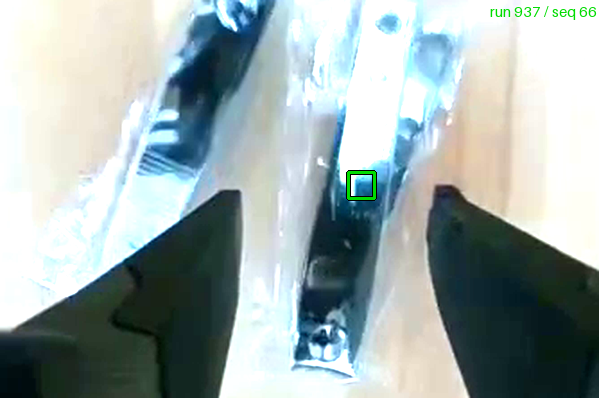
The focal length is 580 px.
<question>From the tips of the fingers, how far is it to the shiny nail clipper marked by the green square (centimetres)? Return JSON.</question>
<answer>{"result_cm": 2}</answer>
